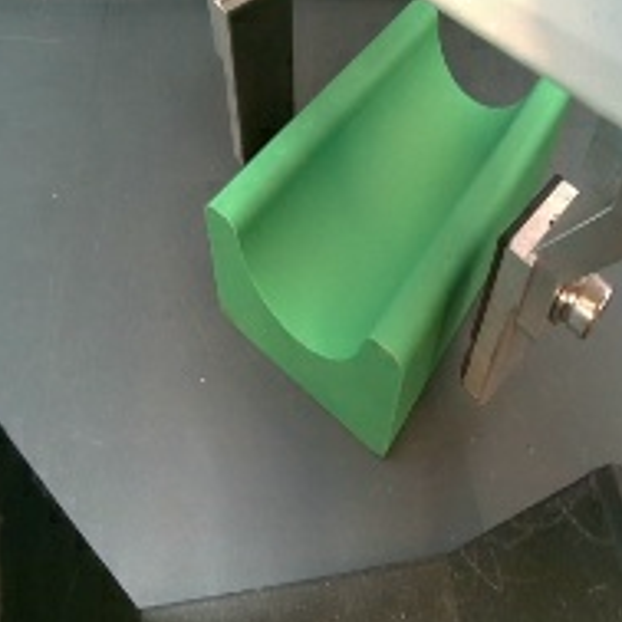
Is the separation between point (304, 70) and the camera under 0.1 meters? (yes/no)
no
Of point (340, 353) and point (482, 287), which sits deeper in the scene?
point (482, 287)
Please tell me the depth of point (488, 505) as seen from the camera.
roughly 0.131 meters
Could you estimate how far point (373, 228) is from the camera?
roughly 0.151 meters
Let me know the depth of point (248, 261).
roughly 0.134 meters
